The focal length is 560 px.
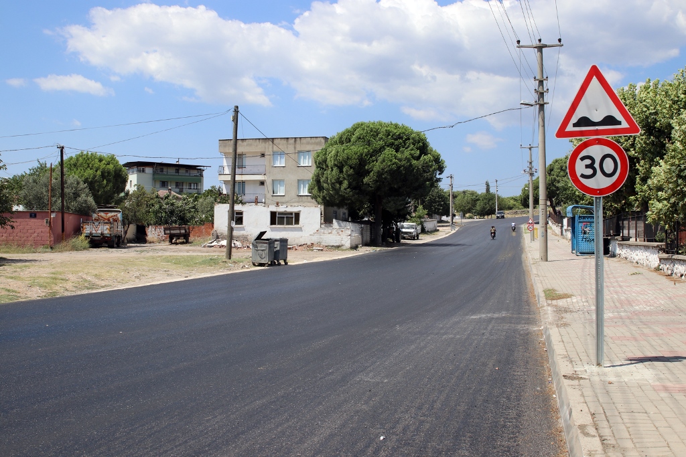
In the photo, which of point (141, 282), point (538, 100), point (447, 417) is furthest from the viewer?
point (538, 100)

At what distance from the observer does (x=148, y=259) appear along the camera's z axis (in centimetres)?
2642

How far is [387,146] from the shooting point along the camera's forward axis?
145ft

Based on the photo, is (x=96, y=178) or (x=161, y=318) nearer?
(x=161, y=318)

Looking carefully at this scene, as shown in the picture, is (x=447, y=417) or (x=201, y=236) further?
(x=201, y=236)

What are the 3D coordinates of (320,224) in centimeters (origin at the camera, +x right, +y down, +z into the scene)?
(-173, -31, 4341)

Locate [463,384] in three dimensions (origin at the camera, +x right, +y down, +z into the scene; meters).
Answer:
(1.30, 1.69, 6.12)

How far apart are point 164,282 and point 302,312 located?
850 cm

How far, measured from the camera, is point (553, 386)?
610cm

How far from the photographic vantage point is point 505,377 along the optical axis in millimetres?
6449

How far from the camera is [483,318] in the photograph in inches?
417

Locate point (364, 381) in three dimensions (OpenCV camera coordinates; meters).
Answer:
(0.24, 1.67, 6.16)

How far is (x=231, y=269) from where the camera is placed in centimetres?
2406

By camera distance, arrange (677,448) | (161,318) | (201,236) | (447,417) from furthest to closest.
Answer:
1. (201,236)
2. (161,318)
3. (447,417)
4. (677,448)

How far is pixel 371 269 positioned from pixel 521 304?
417 inches

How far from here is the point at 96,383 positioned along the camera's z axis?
604cm

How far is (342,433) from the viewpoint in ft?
15.2

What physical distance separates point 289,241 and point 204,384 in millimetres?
37946

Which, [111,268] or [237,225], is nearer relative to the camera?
[111,268]

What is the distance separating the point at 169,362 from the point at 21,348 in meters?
2.37

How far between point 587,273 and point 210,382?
15645 millimetres

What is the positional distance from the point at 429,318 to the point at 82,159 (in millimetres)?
58769

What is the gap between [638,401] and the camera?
4.98 metres
